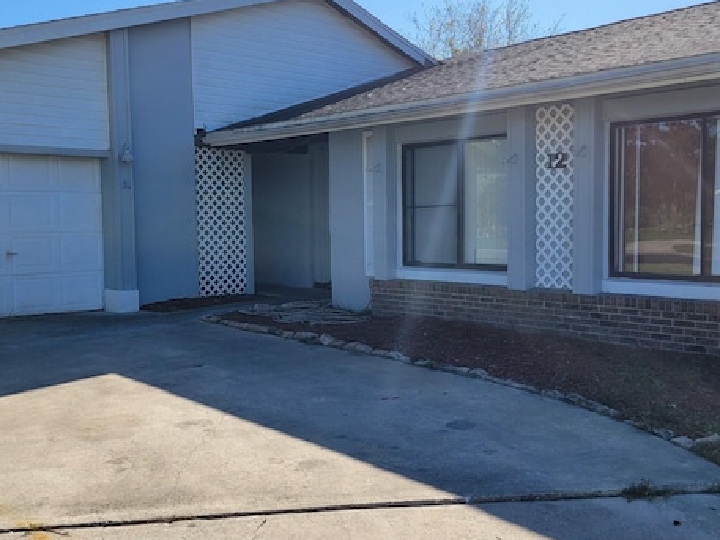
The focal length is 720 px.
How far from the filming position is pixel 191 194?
1279cm

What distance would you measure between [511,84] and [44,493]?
20.3 ft

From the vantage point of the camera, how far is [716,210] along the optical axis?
23.8ft

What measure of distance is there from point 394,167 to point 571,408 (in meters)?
5.11

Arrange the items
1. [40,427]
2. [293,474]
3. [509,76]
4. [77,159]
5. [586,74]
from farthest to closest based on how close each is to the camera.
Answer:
1. [77,159]
2. [509,76]
3. [586,74]
4. [40,427]
5. [293,474]

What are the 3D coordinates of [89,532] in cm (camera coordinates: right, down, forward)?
(-139, 135, 380)

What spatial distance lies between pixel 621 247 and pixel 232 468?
5226mm

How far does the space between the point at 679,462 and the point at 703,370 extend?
2403mm

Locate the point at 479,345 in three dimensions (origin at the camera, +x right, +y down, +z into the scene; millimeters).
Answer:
(1347, 847, 8056)

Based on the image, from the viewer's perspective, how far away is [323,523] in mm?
3852

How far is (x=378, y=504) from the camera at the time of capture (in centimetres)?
406

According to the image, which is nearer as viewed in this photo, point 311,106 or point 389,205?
point 389,205

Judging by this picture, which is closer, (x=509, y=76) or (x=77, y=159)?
(x=509, y=76)

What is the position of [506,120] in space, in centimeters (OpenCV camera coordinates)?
(181, -185, 877)

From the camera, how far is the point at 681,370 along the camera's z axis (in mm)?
6772

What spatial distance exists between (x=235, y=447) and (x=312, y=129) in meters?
6.28

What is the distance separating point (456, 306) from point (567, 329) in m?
1.66

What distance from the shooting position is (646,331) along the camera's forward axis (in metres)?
7.62

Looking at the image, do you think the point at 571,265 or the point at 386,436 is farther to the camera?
the point at 571,265

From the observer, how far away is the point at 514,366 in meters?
7.15

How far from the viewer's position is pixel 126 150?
11.7 meters

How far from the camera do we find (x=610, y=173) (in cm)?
794

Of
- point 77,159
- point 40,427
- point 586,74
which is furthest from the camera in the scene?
point 77,159
